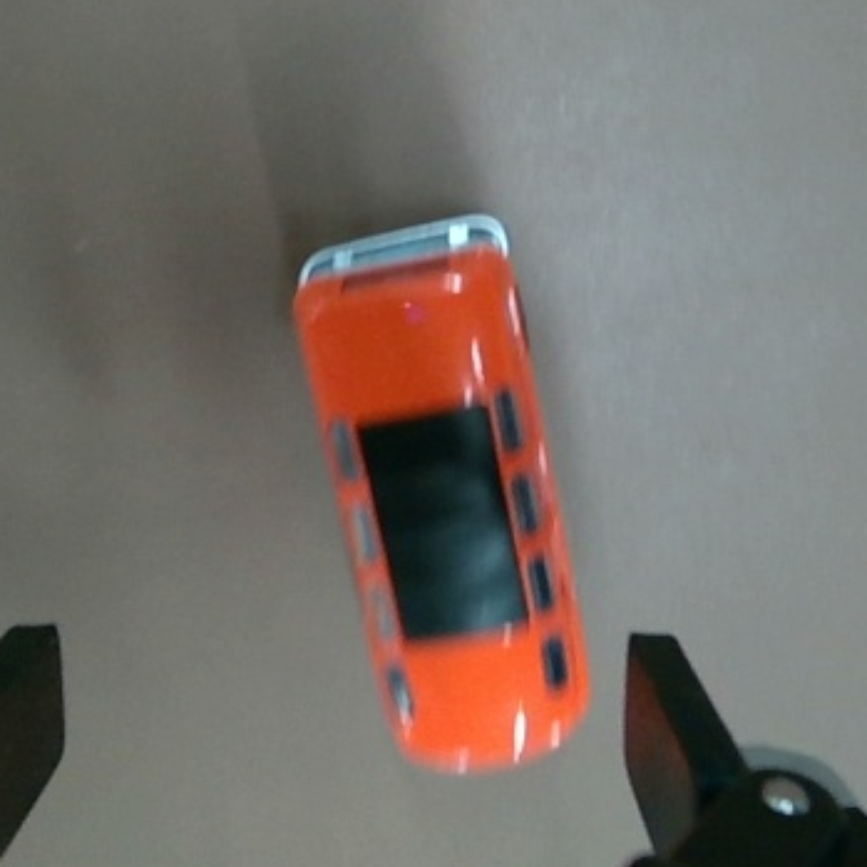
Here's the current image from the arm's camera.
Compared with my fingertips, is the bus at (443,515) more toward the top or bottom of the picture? top
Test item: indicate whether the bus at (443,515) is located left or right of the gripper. right
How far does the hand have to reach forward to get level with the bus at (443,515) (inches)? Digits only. 1.1
